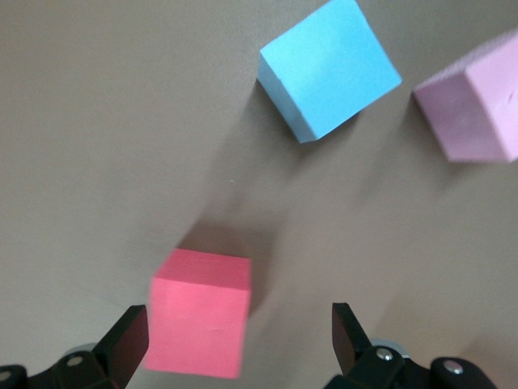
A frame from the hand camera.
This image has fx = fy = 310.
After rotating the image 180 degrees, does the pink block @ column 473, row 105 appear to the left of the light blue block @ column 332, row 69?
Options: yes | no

yes

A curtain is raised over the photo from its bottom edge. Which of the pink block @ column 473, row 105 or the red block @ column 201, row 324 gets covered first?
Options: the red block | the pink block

the red block

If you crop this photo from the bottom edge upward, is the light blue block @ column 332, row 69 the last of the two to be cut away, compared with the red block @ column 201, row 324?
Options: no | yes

yes

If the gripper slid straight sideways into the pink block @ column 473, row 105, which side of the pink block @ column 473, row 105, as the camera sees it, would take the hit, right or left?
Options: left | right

left

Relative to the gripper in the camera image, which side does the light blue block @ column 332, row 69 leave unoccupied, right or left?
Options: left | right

left

